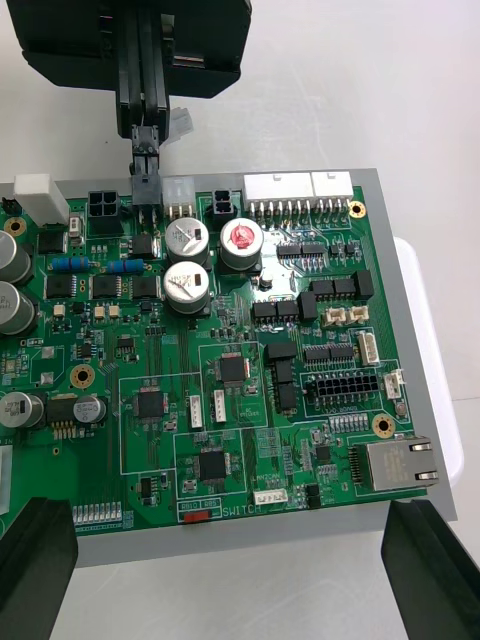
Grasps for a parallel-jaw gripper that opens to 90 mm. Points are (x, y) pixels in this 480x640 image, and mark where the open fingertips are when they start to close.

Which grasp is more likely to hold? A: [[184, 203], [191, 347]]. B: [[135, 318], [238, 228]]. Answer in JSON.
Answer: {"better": "A", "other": "blocked"}

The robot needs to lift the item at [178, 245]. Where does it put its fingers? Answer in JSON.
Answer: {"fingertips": [[187, 347], [188, 203]]}

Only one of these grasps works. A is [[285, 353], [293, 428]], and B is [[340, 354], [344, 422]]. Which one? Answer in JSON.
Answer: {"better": "B", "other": "slips"}

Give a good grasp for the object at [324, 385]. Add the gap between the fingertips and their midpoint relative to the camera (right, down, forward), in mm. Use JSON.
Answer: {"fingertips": [[282, 392], [394, 387]], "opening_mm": 47, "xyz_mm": [42, 28, 158]}

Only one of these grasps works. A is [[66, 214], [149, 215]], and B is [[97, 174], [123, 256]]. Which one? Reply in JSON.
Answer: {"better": "B", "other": "blocked"}

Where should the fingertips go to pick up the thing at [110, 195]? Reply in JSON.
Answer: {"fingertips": [[108, 260], [109, 172]]}

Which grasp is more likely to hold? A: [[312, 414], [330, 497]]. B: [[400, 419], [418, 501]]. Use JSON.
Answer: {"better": "B", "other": "misses"}

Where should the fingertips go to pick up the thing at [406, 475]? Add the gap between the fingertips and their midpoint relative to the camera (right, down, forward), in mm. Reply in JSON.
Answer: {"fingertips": [[378, 410], [402, 518]], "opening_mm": 40, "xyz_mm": [60, 54, 150]}

